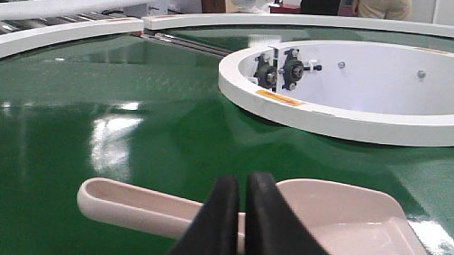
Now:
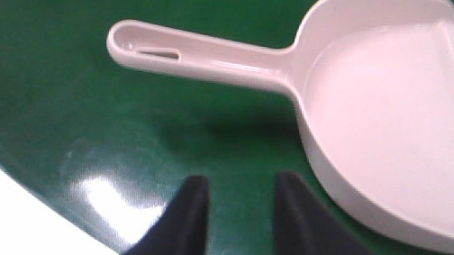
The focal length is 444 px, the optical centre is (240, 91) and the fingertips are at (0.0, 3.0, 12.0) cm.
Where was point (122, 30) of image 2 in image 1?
[93, 184]
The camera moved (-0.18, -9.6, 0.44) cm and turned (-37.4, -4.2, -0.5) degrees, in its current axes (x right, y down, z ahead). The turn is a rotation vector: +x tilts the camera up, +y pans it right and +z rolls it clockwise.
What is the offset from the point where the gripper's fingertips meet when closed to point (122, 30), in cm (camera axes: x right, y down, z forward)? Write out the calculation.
Match in image 1: (93, 184)
Lens distortion: small
With the camera's turn undone = (93, 184) rotated by (37.4, 4.2, 0.5) degrees = (119, -122)
Parallax in y = -122 - 30 = -152 px
Pixels from centre = -122 - 91 = -213 px
Depth = (focal length * move down - pixels from centre * move ahead) / parallax = (444 * (-9.6) - (-213) * 0.44) / (-152) = (-4262.4 - (-93.72)) / (-152) = -4168.68 / (-152) = 27.4 cm
Right of the camera = (x - centre x) * depth / focal length = (122 - 240) * 27.4 / 444 = -7.3 cm
Down from the camera = (y - centre y) * depth / focal length = (30 - 91) * 27.4 / 444 = -3.8 cm
Offset = (right, down, depth) - fingertips = (-7.3, -3.8, 27.4) - (0.0, 3.0, 12.0) = (-7.3, -6.8, 15.4) cm
Between the fingers? no
